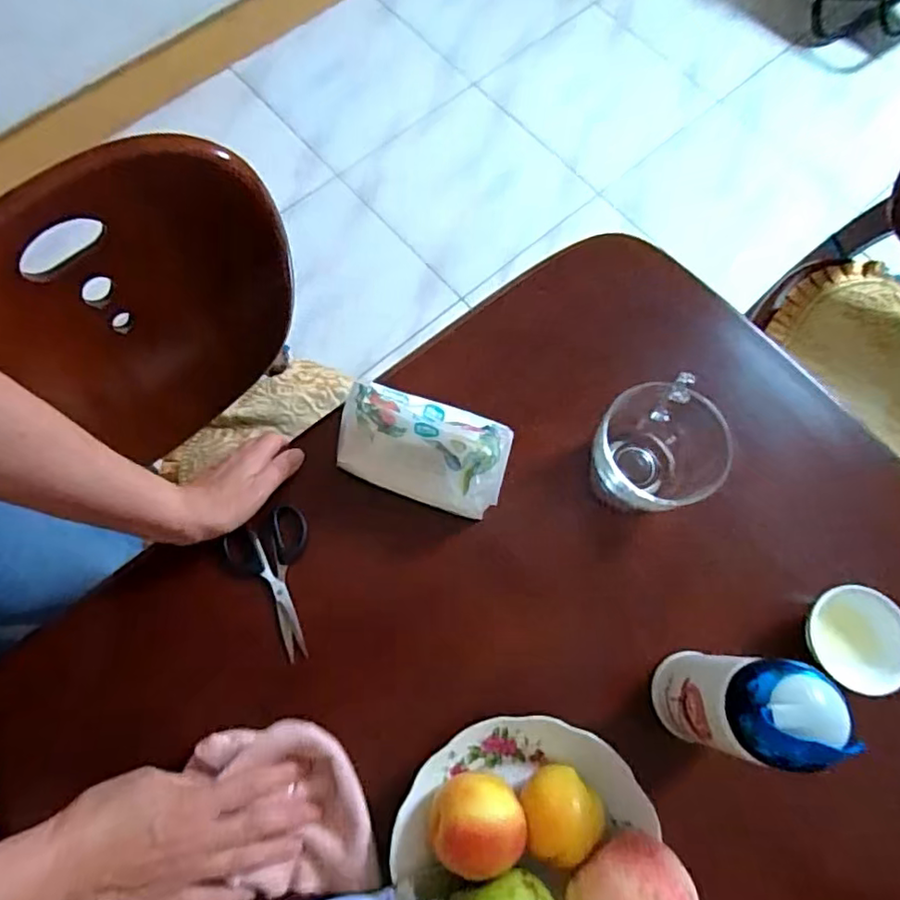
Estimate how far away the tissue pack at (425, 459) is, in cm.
53.2
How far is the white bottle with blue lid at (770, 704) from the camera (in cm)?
42.4
